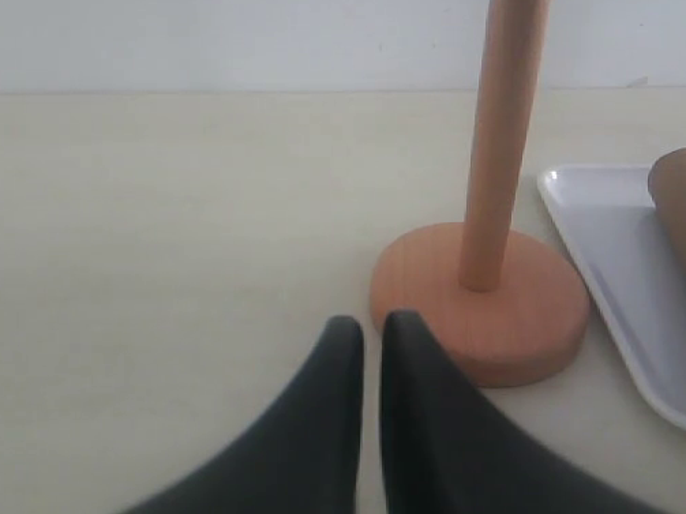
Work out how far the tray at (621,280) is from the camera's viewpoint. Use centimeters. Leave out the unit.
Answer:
42.5
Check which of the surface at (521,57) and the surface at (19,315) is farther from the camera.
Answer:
surface at (19,315)
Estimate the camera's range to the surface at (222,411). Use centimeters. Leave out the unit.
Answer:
34.7
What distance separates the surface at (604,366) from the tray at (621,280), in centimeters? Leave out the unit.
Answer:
8.0
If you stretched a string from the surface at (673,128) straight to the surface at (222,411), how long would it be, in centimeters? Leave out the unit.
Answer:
48.9
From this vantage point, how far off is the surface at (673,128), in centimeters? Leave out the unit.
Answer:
60.6
